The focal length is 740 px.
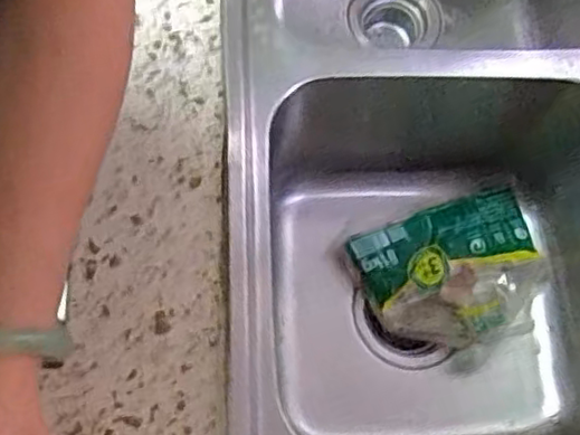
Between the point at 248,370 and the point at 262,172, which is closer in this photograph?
the point at 248,370

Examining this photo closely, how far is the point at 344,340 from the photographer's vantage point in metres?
0.722

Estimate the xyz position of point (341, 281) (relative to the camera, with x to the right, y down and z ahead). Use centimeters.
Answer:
(5.0, 6.3, 73.0)

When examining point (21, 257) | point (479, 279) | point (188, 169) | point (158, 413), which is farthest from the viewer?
point (479, 279)

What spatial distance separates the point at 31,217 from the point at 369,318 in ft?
1.414

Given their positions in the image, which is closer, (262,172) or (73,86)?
(73,86)

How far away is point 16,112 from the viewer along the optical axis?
361 mm

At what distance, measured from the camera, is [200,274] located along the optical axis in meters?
0.518

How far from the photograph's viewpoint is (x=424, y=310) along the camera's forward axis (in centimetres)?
70.5

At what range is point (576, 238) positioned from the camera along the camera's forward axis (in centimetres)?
68.5

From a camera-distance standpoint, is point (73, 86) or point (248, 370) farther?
point (248, 370)

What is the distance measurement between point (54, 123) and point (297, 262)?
416 millimetres

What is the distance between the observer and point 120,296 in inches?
19.96

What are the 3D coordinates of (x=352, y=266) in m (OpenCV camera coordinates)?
(0.061, 0.048, 0.727)

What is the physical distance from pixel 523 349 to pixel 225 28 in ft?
1.362

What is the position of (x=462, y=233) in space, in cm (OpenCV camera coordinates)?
(17.0, 1.5, 73.6)

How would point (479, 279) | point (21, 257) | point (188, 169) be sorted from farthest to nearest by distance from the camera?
1. point (479, 279)
2. point (188, 169)
3. point (21, 257)

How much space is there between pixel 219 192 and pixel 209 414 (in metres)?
0.157

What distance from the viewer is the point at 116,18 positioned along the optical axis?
369 mm

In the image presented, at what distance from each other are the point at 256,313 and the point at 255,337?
0.017 m

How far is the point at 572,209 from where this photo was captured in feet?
2.237

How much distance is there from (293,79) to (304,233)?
0.198m

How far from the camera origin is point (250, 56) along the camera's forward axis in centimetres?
58.7
